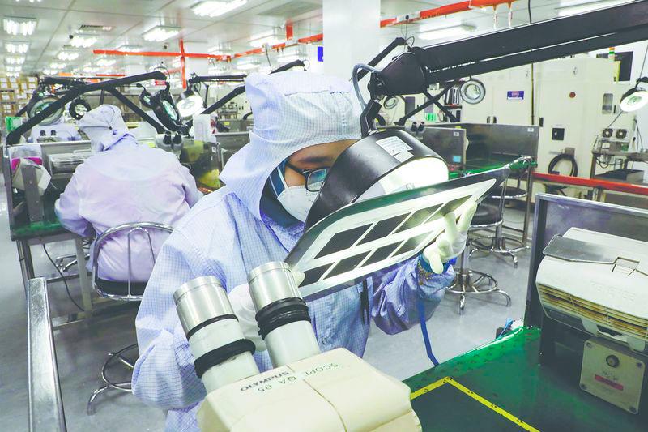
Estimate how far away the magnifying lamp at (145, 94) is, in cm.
352.0
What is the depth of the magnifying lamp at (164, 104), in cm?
349.4
